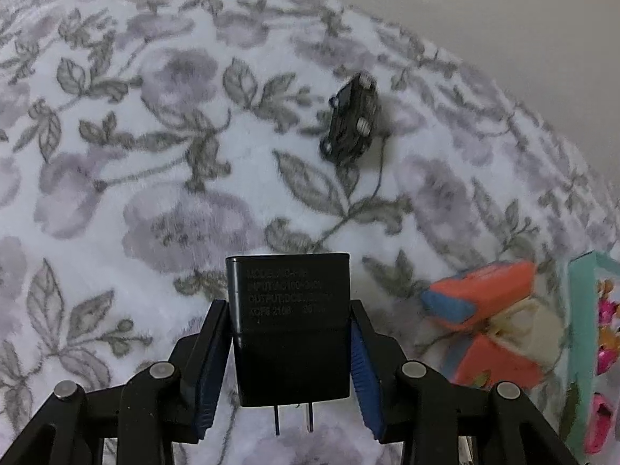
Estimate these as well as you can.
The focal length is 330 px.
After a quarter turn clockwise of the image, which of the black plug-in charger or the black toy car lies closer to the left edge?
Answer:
The black plug-in charger
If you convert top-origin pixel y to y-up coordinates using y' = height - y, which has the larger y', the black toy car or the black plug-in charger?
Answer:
The black toy car
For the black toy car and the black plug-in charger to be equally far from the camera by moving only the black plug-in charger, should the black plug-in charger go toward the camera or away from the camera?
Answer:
Away from the camera
